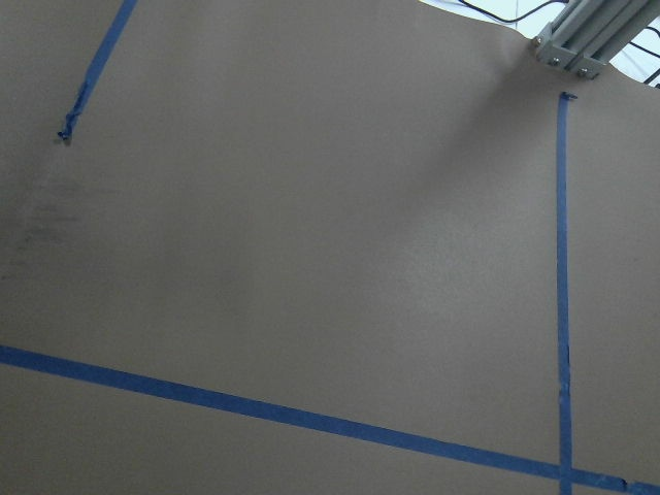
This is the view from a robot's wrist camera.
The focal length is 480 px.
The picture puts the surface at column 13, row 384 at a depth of 278mm.
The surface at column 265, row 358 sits 315mm from the camera.
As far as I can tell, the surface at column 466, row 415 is 330mm from the camera.
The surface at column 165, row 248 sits 326mm from the camera.
